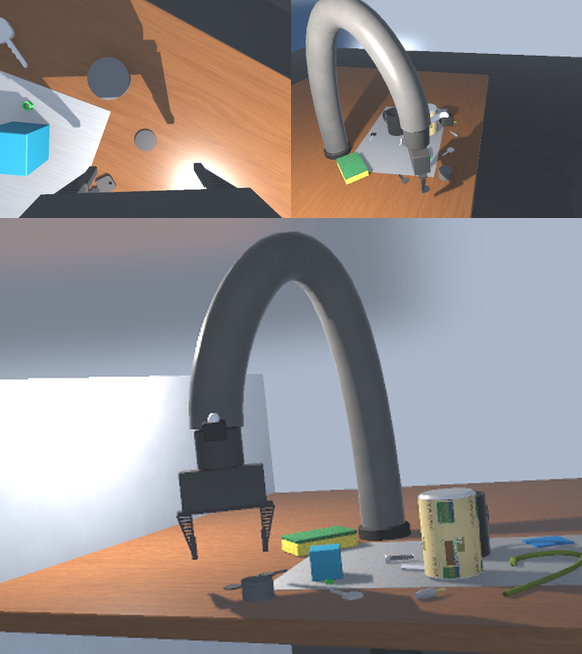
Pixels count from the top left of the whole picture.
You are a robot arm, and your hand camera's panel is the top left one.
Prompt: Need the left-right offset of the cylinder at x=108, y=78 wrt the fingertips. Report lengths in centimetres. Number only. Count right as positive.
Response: -3.6

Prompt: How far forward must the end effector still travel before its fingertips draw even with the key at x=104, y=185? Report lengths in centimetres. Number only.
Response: 4.0

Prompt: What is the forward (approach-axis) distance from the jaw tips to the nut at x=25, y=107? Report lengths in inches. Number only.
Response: 1.6

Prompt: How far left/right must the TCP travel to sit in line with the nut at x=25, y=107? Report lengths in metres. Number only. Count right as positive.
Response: -0.134

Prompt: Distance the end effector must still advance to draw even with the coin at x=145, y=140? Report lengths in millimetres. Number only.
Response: 40

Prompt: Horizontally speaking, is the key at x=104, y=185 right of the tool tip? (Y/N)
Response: N.

